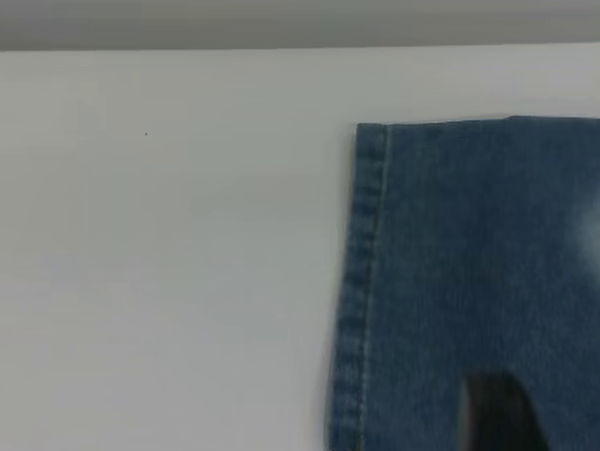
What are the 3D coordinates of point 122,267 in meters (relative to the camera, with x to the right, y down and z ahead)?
(-0.093, 0.022, 0.455)

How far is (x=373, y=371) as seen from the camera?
1.405ft

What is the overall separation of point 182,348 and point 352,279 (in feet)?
0.308

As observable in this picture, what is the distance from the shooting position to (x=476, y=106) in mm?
505

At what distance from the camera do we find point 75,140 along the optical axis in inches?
19.22

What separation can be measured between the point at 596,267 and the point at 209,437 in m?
0.216

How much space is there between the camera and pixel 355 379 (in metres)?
0.426

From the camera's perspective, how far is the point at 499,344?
0.430 m

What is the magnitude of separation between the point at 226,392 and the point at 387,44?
0.278m

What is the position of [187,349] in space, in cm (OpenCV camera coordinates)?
(-5.7, 6.2, 43.5)

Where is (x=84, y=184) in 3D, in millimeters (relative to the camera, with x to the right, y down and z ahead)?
(-117, -22, 476)

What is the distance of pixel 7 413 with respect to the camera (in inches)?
16.51

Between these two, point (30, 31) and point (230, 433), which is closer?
point (230, 433)

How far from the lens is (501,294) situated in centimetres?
44.2

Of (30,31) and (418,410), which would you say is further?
(30,31)

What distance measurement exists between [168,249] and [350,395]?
124 mm

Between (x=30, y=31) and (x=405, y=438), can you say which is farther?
(x=30, y=31)

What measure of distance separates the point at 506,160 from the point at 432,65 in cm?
8.1

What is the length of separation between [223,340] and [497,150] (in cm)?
18.4

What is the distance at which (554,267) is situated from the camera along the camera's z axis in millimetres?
447

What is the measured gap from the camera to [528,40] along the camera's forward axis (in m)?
0.590
